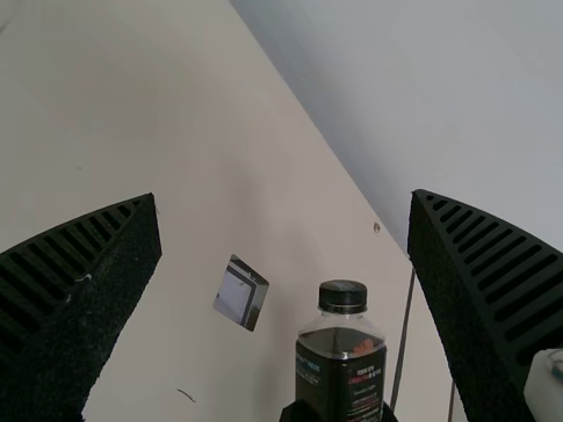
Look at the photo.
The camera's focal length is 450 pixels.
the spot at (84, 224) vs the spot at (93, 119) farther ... The spot at (93, 119)
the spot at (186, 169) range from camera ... 0.360 metres
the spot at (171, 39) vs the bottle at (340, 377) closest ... The bottle at (340, 377)
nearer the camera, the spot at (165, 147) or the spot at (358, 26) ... The spot at (165, 147)
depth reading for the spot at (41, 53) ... 0.275 metres
